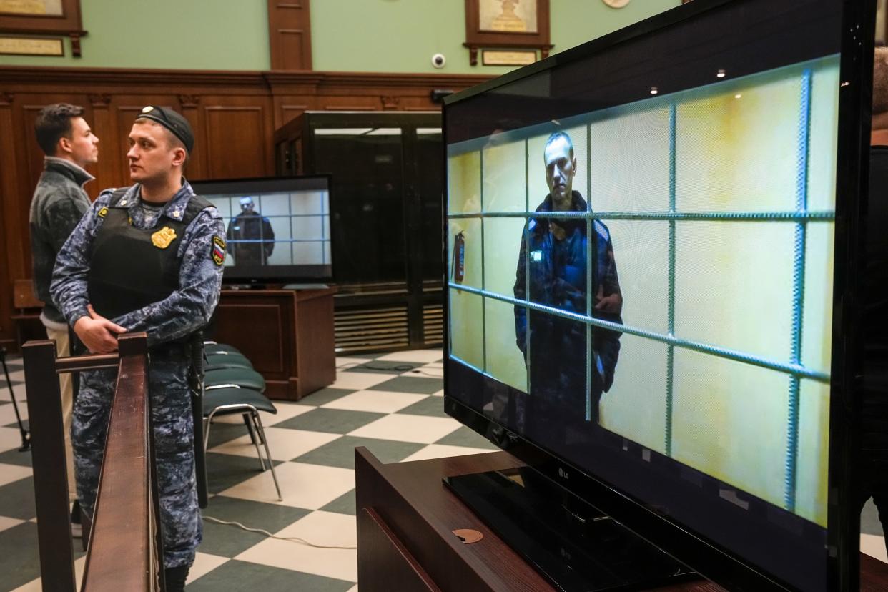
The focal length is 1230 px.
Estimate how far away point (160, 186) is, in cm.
406.0
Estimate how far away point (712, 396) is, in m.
2.371
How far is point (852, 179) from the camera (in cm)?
208.0
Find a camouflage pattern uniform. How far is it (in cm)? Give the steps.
Location: (161, 359)
Endpoints: (136, 186), (166, 566)
Size in pixels = √((166 - 136)² + (566 - 186)²) = 381 px
True size ≈ 125.2 cm
Distance from the camera = focal length · true size / size in pixels = 1230 · 125.2 / 381 = 404.2 cm
